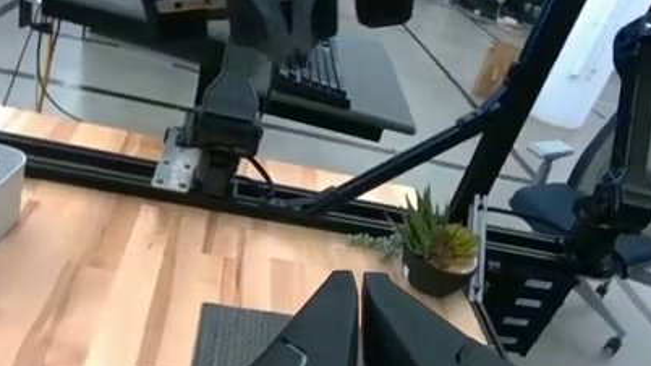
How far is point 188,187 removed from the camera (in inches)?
28.34

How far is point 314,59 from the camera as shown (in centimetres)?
116.3

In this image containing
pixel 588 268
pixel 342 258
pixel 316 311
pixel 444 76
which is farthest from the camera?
pixel 444 76

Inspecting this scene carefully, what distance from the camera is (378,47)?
1.468 meters

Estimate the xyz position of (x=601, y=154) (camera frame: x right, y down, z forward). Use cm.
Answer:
(114.2, -11.6, 220.0)

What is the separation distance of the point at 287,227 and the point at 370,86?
535mm

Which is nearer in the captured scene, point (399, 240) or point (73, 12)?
point (399, 240)

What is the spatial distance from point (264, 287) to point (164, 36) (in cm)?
34.4

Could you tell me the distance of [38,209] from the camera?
0.623 m

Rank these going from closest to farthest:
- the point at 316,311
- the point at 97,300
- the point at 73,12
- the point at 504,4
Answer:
1. the point at 316,311
2. the point at 97,300
3. the point at 73,12
4. the point at 504,4

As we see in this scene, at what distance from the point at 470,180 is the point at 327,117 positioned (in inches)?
14.47

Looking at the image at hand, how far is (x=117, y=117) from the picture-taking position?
8.625 feet

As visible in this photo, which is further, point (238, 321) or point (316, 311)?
point (238, 321)

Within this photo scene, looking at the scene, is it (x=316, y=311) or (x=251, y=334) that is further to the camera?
(x=251, y=334)

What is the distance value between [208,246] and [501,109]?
1.364 ft

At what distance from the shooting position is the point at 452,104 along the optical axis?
3.798 meters

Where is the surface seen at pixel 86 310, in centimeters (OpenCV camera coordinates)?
(-24.1, 12.8, 51.5)

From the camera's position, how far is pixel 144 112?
2741mm

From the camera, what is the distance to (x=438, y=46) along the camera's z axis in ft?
16.558

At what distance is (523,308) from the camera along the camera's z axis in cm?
85.6

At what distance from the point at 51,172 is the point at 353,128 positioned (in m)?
0.564

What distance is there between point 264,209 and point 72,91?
7.896ft

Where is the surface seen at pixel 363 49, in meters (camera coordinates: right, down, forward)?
(0.100, -0.353, 1.408)
